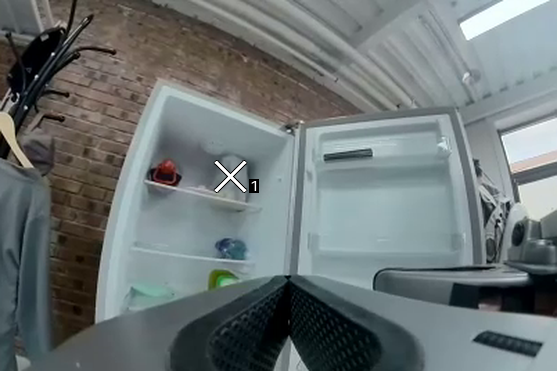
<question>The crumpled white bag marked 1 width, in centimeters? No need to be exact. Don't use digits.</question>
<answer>Fourteen centimetres.</answer>
